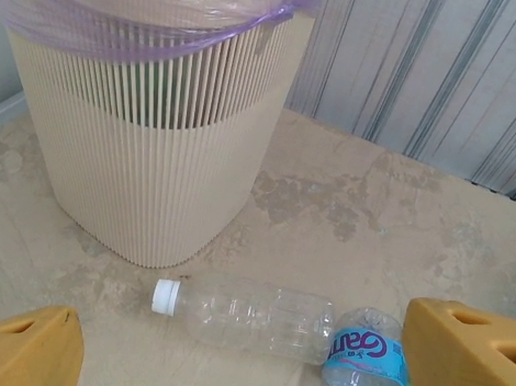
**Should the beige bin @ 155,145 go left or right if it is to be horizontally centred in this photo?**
right

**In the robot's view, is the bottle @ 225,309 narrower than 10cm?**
yes

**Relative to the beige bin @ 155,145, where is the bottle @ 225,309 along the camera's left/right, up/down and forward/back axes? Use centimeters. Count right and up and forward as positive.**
(5, -14, 6)

